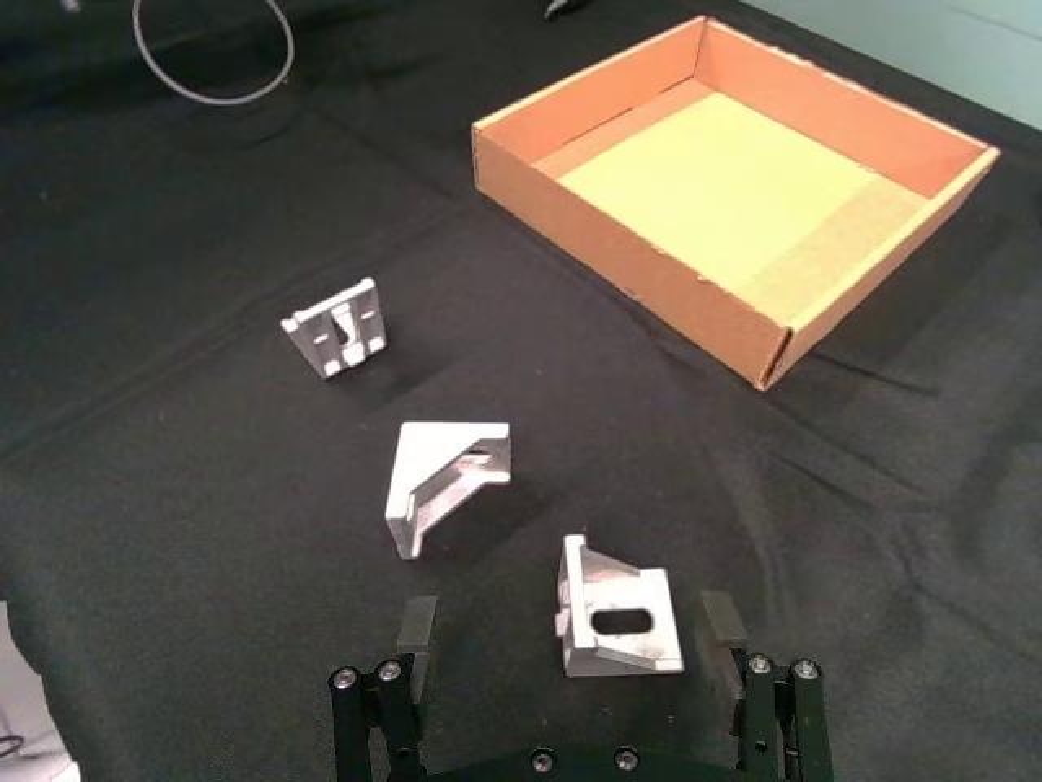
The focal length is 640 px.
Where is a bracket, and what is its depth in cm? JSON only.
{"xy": [337, 333], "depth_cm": 28.1}
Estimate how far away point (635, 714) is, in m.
0.21
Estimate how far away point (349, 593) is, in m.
0.23
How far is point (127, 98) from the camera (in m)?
0.42
